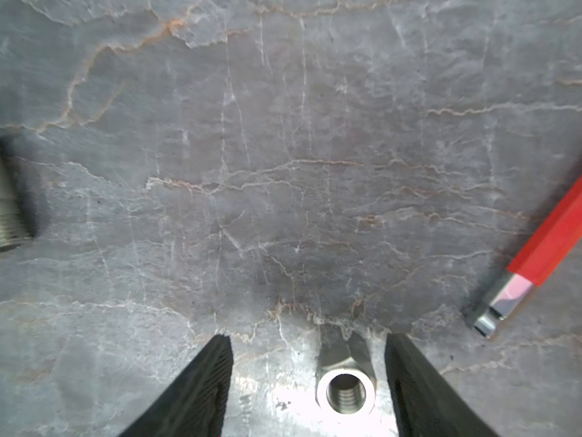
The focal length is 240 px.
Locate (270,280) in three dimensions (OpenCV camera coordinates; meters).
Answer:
(-0.009, 0.025, 0.109)

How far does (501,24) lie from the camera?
0.299ft

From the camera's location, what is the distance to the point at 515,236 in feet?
0.316

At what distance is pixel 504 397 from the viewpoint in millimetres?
101

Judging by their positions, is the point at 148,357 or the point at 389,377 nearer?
the point at 389,377

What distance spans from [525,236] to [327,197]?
8.3 centimetres

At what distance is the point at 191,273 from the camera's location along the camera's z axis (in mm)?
113

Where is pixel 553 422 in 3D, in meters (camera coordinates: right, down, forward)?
(0.112, 0.081, 0.100)

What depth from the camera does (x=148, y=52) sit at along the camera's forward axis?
0.108 meters

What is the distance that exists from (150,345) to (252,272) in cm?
5.9

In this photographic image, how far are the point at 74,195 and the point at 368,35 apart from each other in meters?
0.146

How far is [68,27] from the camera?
0.365ft

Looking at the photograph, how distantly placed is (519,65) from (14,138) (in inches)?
8.71

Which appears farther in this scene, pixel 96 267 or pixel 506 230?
pixel 96 267

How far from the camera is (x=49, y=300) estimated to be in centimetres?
12.2

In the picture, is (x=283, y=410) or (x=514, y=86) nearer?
(x=514, y=86)

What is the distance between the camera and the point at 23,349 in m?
0.125

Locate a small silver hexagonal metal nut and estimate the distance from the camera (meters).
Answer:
(346,394), 0.103 meters
